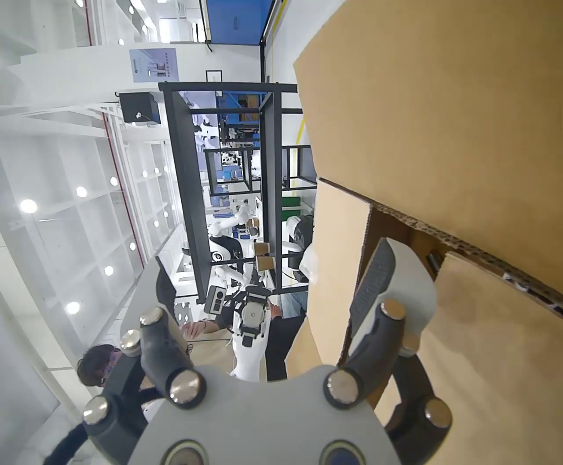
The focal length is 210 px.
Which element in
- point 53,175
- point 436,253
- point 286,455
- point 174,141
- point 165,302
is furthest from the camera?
point 53,175

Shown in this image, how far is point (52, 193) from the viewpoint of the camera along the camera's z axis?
10.971 feet

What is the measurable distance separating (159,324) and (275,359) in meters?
1.135

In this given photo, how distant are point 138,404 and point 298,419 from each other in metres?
0.058

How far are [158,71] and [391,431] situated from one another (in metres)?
4.212

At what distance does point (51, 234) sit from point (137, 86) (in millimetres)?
2737

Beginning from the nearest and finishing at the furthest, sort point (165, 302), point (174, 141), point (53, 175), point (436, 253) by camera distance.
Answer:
1. point (165, 302)
2. point (436, 253)
3. point (174, 141)
4. point (53, 175)

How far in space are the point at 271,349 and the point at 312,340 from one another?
845mm

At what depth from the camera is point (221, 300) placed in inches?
19.83

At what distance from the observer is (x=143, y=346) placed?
0.072 m

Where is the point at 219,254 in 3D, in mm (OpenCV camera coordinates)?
(-498, 183, 1914)

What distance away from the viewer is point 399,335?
6.5 cm

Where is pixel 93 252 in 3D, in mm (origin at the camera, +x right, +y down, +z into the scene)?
(-3602, 330, 4129)

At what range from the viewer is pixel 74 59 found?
2.682 metres

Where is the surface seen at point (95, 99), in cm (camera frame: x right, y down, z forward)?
(-268.8, -205.8, 296.7)

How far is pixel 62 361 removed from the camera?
295.0 cm

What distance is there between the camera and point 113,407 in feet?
0.206

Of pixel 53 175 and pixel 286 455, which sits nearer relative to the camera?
pixel 286 455

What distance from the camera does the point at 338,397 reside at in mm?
53

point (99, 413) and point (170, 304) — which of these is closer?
point (99, 413)

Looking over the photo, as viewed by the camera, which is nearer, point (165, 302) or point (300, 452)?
point (300, 452)

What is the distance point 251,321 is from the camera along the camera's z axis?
0.478 metres

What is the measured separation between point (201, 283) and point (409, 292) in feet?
2.892
